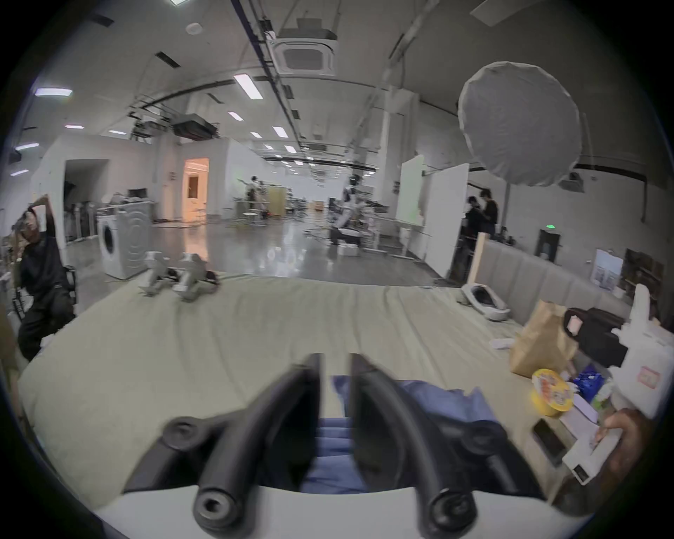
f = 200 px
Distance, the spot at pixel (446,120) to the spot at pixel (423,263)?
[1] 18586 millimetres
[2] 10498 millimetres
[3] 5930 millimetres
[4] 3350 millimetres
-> 3
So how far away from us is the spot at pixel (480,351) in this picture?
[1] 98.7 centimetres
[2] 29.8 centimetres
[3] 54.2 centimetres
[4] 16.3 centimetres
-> 3
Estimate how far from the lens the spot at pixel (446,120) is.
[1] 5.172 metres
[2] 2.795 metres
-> 1
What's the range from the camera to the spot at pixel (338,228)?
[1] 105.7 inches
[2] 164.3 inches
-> 2
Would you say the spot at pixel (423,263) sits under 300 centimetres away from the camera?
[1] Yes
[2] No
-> 2
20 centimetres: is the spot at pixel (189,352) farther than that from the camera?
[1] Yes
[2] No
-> 1
